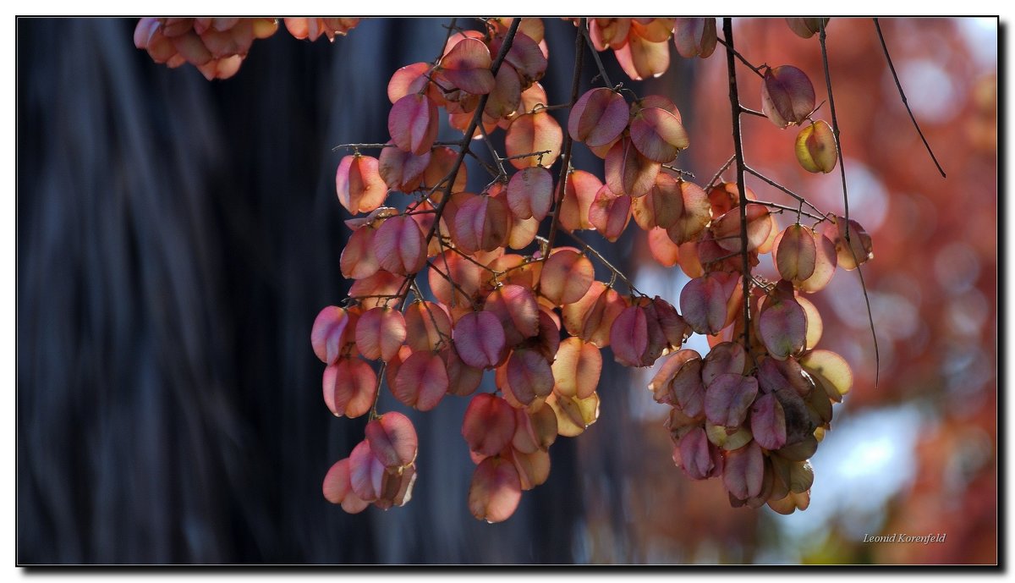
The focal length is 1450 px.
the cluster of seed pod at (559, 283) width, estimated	11.4 in
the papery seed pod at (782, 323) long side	1.7 in
